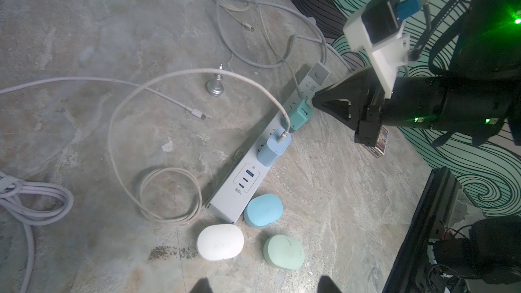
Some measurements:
From the camera's view, does the gripper sit left or right of the white power strip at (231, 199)? -> right
If the camera-carrying gripper advances 8 centimeters, do the fingertips travel past the point even with the teal charger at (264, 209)? (Y/N) -> N
